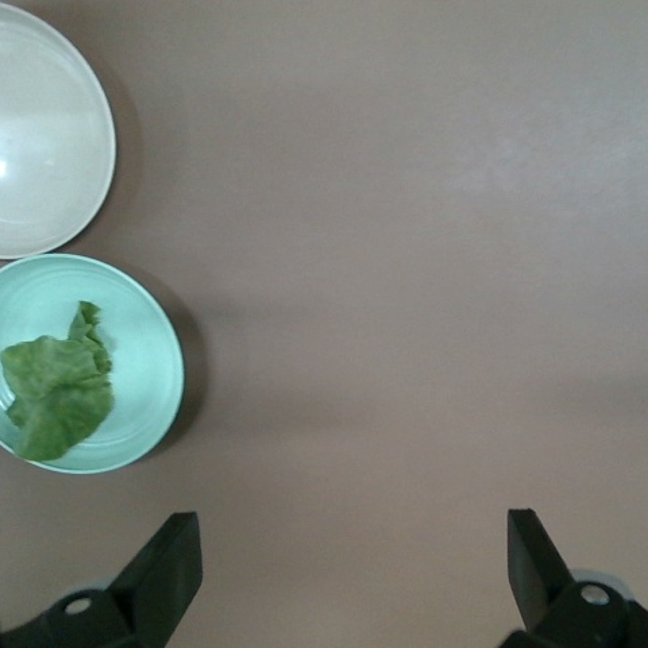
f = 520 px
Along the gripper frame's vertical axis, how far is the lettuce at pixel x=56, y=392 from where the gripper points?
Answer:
down: 1.2 in
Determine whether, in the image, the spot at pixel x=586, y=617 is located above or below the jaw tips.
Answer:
below
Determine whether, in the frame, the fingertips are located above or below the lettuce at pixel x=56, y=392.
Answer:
below
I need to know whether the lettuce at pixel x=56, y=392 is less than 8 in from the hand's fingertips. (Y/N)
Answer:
N
